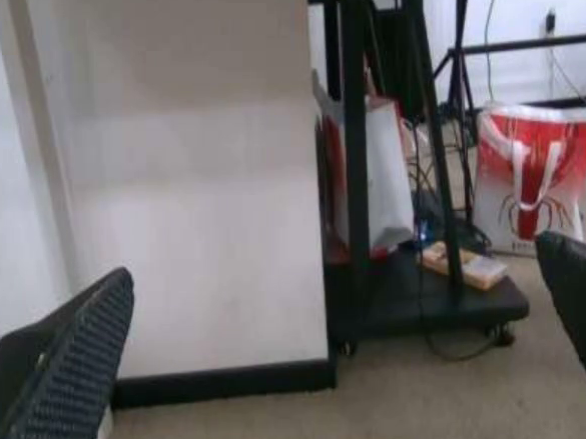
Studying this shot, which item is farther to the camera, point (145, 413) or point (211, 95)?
point (145, 413)

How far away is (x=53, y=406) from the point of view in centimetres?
8.4

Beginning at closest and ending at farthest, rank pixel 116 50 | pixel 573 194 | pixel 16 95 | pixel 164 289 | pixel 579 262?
pixel 579 262
pixel 16 95
pixel 116 50
pixel 164 289
pixel 573 194

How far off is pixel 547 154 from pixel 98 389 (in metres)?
1.349

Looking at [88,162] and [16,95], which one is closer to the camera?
[16,95]

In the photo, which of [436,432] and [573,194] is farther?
[573,194]

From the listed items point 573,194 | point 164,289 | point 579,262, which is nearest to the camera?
point 579,262

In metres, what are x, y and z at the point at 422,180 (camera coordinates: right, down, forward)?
(0.422, -0.094, 1.584)

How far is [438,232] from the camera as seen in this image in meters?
1.267

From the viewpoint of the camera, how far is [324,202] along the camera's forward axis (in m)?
1.160

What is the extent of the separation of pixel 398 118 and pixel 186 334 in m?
0.584

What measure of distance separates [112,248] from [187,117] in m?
0.232

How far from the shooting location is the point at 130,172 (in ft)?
2.783

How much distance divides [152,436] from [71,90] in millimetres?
476

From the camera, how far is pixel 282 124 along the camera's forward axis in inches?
32.81

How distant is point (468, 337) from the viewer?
1.051 meters

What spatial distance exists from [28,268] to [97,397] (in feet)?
3.015

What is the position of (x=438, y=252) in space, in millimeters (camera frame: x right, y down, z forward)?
(348, 60, 1163)

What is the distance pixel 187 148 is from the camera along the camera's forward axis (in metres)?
0.840

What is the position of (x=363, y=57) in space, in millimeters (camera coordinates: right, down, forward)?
(135, -229, 926)

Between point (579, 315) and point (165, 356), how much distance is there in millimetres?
909

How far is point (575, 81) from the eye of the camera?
2845mm

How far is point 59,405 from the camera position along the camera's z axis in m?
0.086
